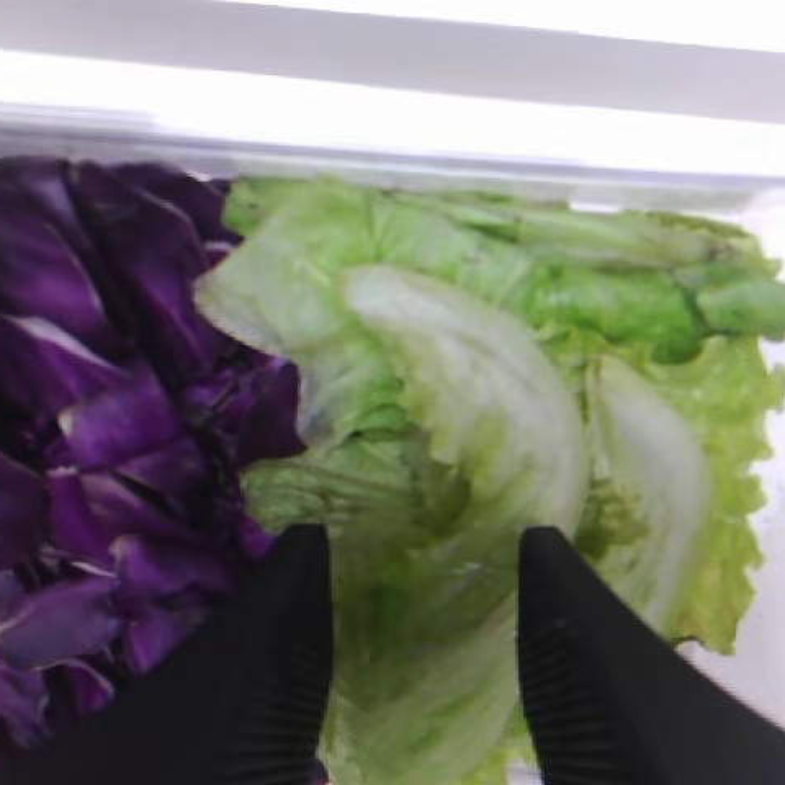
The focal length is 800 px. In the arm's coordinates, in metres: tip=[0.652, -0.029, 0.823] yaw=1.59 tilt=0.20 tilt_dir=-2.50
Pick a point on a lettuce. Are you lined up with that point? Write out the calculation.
Lettuce: at (502, 442)
Going straight down, the gripper lands at: (431, 560)
Offset right in the image ≈ 0.010 m
Offset up in the image ≈ 0.021 m
Image right, in the arm's axes = (cos(yaw), sin(yaw)) = (cos(1.59), sin(1.59)) = (-0.019, 1.000)
Image up, in the arm's axes = (-sin(yaw), cos(yaw)) = (-1.000, -0.019)
Move = offset right × image right + offset up × image up = 0.010 × (-0.019, 1.000) + 0.021 × (-1.000, -0.019) = (-0.021, 0.010) m
Goal = tip + move = (0.652, -0.029) + (-0.021, 0.010) = (0.631, -0.019) m
Distance to move = √((-0.021)² + 0.010²) = 0.023 m
Lined up (within 0.02 m)? 0.023 ≥ 0.02, so no
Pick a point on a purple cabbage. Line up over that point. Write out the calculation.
Purple cabbage: at (56, 442)
Going straight down, the gripper lands at: (431, 560)
Offset right in the image ≈ -0.069 m
Offset up in the image ≈ 0.013 m
Image right, in the arm's axes = (cos(yaw), sin(yaw)) = (cos(1.59), sin(1.59)) = (-0.019, 1.000)
Image up, in the arm's axes = (-sin(yaw), cos(yaw)) = (-1.000, -0.019)
Move = offset right × image right + offset up × image up = -0.069 × (-0.019, 1.000) + 0.013 × (-1.000, -0.019) = (-0.012, -0.069) m
Goal = tip + move = (0.652, -0.029) + (-0.012, -0.069) = (0.640, -0.098) m
Distance to move = √((-0.012)² + (-0.069)²) = 0.070 m
Already lined up (within 0.02 m)? 0.070 ≥ 0.02, so no
